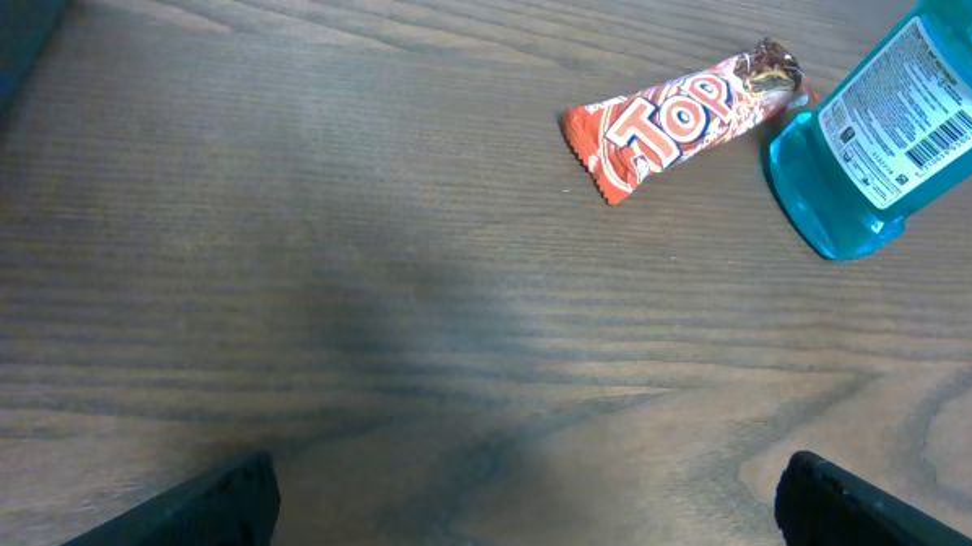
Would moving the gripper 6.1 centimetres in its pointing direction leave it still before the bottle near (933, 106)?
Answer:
Yes
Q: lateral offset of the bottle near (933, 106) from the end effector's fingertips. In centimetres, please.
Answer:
16.3 centimetres to the right
